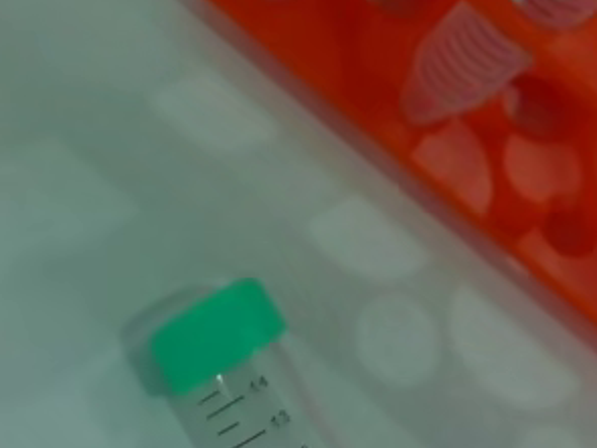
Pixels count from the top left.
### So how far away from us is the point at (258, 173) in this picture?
8.6 inches.

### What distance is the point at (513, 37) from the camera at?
7.3 inches.

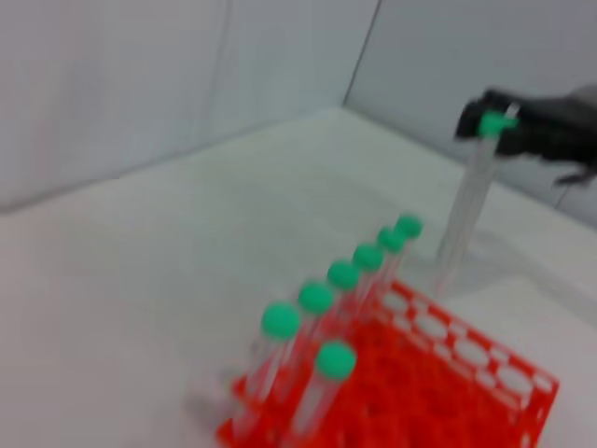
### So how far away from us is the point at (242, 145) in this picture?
28.9 inches.

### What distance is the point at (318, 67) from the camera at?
33.9 inches.

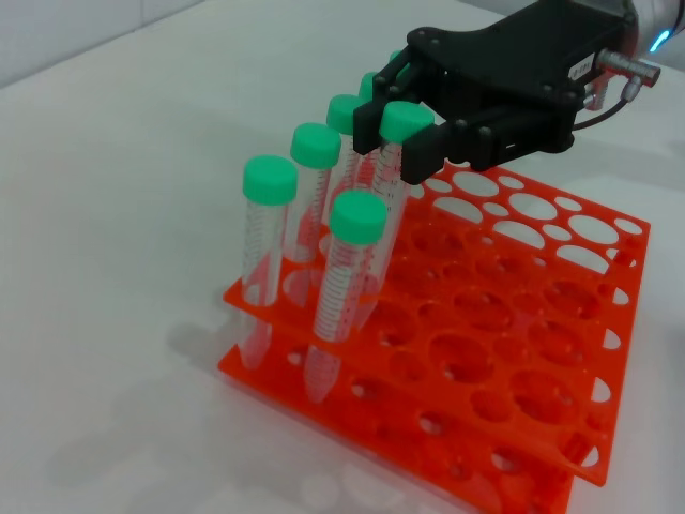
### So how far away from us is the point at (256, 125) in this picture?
19.7 inches.

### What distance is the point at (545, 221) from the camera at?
14.8 inches.

